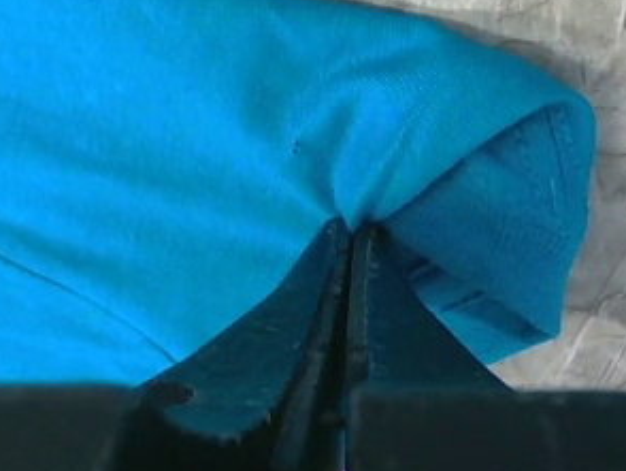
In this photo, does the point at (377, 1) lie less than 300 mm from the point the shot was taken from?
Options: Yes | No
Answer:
Yes
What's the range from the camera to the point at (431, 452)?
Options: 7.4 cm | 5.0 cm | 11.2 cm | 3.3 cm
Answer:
3.3 cm
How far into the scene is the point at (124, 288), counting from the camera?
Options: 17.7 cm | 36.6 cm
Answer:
17.7 cm
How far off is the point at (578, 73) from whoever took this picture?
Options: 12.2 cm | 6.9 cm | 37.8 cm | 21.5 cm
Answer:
12.2 cm
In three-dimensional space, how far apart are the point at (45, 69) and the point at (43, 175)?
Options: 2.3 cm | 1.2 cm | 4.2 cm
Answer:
2.3 cm
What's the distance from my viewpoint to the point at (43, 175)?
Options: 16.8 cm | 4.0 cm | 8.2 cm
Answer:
16.8 cm
